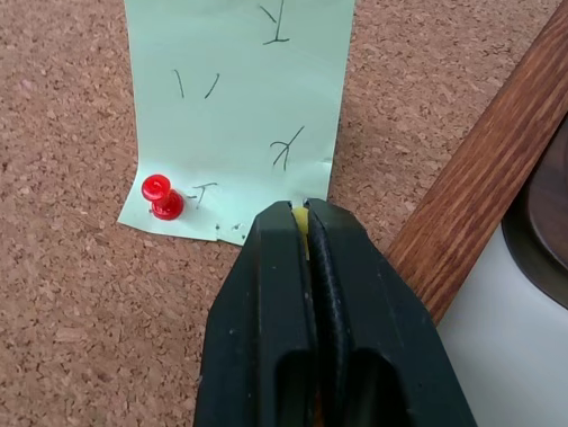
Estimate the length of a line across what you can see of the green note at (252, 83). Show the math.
Physical size ≈ 4.9 cm
Opposite edges: (132, 79), (343, 87)
Apparent size = sqrt((343 - 132)^2 + (87 - 79)^2) = 211 px
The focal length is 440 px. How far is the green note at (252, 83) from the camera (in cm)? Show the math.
Distance from the camera = focal length * physical size / apparent size = 440 * 4.9 / 211 = 10.2 cm
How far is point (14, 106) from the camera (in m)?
0.129
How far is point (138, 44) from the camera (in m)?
0.102
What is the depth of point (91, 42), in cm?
14.0
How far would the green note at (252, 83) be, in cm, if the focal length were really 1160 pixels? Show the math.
Distance from the camera = focal length * physical size / apparent size = 1160 * 4.9 / 211 = 26.9 cm
